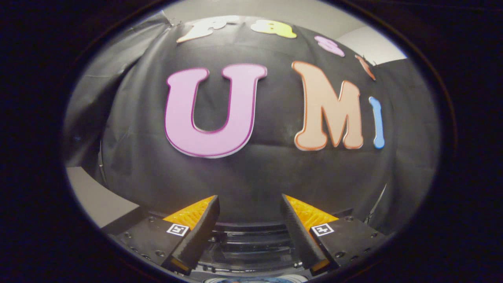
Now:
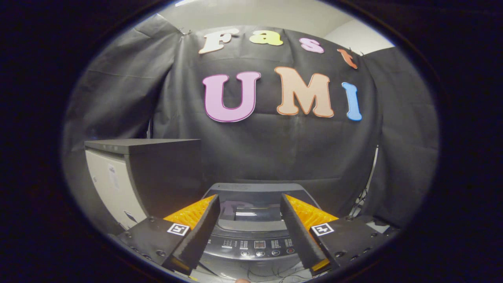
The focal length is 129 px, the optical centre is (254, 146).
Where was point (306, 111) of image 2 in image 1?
[336, 142]
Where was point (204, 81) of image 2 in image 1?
[170, 79]
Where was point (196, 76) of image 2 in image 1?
[162, 72]
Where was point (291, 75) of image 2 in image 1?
[318, 78]
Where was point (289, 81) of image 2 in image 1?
[315, 89]
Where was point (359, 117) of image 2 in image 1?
[382, 143]
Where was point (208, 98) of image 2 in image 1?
[170, 108]
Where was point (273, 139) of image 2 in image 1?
[280, 189]
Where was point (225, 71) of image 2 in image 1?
[205, 63]
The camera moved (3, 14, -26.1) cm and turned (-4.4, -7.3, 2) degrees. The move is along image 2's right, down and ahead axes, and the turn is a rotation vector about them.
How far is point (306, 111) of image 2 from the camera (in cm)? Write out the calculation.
Match in image 1: (336, 142)
Lens distortion: too large to triangulate
Depth ≈ 55.3 cm
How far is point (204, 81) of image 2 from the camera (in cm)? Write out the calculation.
Match in image 1: (170, 79)
Lens distortion: too large to triangulate
Depth ≈ 56.1 cm
